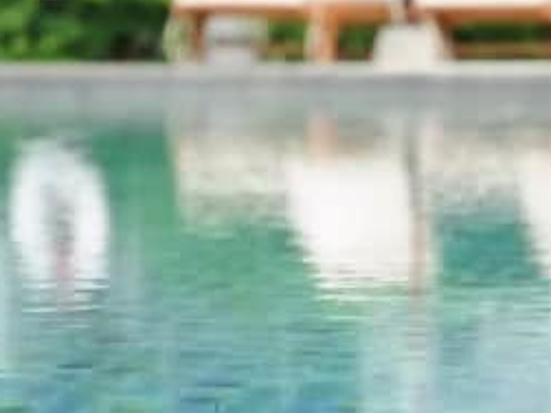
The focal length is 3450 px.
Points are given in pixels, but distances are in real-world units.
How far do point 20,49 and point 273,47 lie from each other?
164cm

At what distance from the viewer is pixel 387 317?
318 inches

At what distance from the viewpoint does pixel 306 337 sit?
7.69m

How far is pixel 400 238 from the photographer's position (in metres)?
10.3

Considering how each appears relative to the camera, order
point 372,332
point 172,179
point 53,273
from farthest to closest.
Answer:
point 172,179 → point 53,273 → point 372,332

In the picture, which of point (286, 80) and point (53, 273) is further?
point (286, 80)

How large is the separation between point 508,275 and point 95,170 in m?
4.78

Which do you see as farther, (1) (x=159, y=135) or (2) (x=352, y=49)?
(2) (x=352, y=49)

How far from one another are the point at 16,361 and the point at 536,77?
38.3 ft

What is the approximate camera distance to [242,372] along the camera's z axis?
708 centimetres

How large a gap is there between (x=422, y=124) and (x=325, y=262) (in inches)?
298

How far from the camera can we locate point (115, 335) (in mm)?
7769

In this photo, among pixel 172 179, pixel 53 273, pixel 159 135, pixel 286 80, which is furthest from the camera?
pixel 286 80

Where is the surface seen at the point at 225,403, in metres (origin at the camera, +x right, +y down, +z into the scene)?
(-0.10, 0.38, 6.61)

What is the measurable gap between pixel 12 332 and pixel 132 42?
15041 millimetres

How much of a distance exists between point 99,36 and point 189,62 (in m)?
1.40

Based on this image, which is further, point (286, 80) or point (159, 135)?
point (286, 80)

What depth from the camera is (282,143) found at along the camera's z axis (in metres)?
15.5

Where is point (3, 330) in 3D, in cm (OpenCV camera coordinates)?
(-62, 28, 787)

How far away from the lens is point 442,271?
9.26 m

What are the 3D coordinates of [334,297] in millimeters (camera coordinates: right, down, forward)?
(147, 226, 8545)

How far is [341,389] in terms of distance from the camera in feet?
22.2

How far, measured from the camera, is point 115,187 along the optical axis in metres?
12.7
